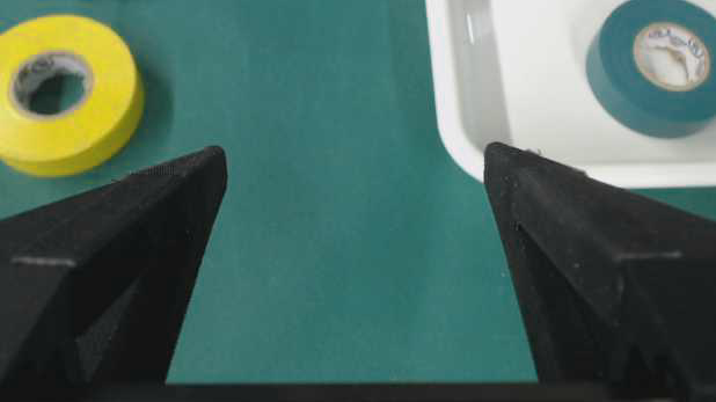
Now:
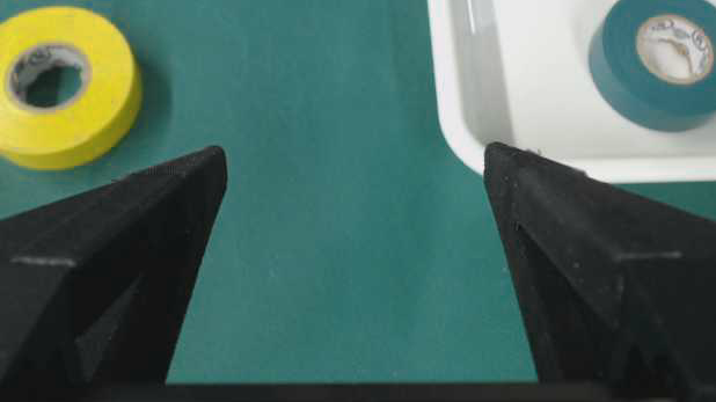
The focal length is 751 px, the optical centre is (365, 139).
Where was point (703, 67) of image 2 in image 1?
[700, 74]
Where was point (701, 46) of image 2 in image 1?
[697, 54]
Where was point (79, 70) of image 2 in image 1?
[81, 78]
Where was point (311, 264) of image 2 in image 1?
[311, 271]
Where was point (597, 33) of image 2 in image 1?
[594, 41]
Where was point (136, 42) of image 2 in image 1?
[137, 51]
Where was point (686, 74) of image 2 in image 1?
[683, 81]
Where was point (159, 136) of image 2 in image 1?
[160, 143]
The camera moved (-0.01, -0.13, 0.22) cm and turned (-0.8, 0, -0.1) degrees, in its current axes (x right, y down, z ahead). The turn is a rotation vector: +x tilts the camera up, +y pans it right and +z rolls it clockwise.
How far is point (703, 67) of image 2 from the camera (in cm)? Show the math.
Same point in image 1: (700, 74)
Lens distortion: small
With the camera's turn undone = (700, 74) rotated by (0.8, 0, 0.1) degrees = (701, 64)
Parallax in y = 64 − 67 = -3 px, too small to triangulate
Depth by eye ≈ 34.9 cm
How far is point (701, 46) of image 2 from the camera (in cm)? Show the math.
Same point in image 1: (697, 54)
Lens distortion: small
With the camera's turn undone = (697, 54) rotated by (0.8, 0, 0.1) degrees = (698, 44)
Parallax in x = 698 − 701 = -3 px, too small to triangulate
Depth by eye ≈ 35.5 cm
